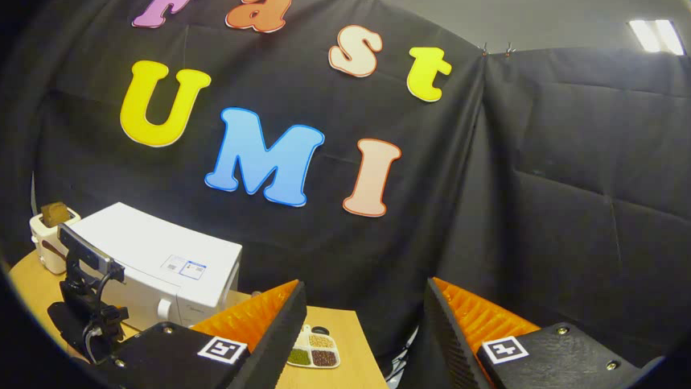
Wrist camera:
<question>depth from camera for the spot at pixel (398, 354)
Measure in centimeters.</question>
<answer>~100.7cm</answer>
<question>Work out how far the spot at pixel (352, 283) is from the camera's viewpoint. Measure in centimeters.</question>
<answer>~89.1cm</answer>
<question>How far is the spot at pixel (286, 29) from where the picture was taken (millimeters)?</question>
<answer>~689mm</answer>
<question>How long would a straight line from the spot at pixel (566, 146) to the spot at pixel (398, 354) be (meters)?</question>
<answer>~1.215m</answer>
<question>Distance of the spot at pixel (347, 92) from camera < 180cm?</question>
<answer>yes</answer>
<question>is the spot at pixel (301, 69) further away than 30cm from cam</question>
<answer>yes</answer>
